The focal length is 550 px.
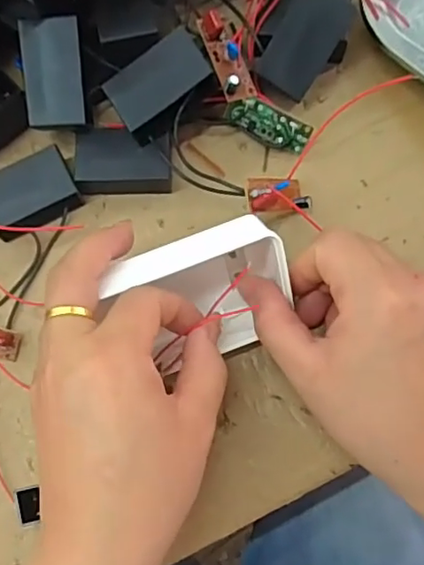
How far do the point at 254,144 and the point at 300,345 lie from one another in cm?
12.1

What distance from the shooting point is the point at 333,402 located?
227mm

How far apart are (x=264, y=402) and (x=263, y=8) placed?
0.20 m

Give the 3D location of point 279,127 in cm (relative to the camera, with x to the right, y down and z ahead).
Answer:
(3.4, -7.5, 29.7)

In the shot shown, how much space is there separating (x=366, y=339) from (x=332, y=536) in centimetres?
26.2

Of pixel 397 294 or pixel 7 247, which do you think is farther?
pixel 7 247

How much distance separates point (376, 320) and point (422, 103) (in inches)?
6.05

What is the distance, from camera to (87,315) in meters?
0.22

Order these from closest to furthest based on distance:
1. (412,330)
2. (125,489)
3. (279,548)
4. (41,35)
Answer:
(125,489) → (412,330) → (41,35) → (279,548)

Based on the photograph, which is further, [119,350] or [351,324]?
[351,324]

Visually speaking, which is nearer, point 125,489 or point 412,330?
point 125,489

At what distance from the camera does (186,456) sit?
204 mm

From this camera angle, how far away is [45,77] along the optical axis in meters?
0.28

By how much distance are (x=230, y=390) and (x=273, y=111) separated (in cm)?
14.2

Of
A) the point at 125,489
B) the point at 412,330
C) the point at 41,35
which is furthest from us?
the point at 41,35

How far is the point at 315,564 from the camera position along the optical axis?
15.95 inches

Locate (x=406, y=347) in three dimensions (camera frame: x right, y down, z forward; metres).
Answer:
(0.075, 0.027, 0.212)

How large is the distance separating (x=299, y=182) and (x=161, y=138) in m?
0.07

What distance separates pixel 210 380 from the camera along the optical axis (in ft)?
0.74

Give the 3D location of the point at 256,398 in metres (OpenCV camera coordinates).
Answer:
(0.022, 0.060, 0.271)

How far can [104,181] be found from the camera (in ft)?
0.96

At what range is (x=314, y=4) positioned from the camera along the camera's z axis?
283 mm

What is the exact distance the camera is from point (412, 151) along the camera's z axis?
0.30 m
